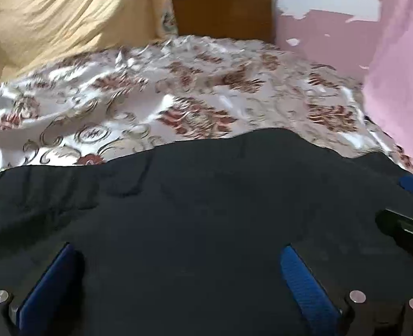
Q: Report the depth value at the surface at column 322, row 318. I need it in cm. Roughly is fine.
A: 7
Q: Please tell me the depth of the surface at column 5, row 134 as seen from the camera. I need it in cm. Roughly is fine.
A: 28
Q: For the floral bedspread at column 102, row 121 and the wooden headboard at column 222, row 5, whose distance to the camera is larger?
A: wooden headboard
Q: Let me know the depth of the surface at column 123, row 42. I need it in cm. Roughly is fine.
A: 101
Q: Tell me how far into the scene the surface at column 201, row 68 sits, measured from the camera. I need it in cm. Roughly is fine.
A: 85
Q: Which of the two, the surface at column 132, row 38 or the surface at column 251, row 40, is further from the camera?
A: surface at column 251, row 40
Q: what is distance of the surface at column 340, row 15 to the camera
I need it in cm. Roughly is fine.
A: 97
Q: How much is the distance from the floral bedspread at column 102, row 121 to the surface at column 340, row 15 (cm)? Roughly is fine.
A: 130
